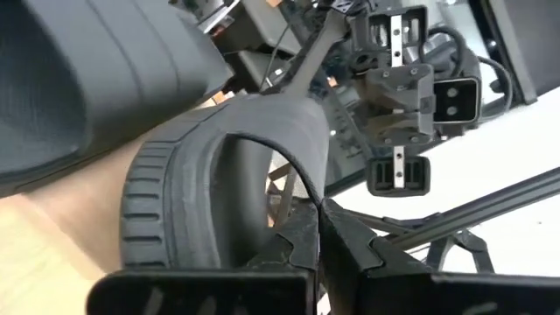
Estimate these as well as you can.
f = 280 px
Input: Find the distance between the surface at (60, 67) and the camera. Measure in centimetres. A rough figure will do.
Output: 9
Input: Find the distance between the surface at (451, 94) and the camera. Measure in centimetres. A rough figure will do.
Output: 30
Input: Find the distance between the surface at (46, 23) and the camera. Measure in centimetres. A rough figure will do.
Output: 9
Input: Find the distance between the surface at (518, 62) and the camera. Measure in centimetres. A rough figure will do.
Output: 274
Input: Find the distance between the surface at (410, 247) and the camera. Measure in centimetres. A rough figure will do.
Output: 57
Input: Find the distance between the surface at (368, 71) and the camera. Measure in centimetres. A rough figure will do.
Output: 29
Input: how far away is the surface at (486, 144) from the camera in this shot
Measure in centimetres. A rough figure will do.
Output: 299
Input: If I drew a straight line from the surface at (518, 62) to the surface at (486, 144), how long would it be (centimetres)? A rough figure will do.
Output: 84
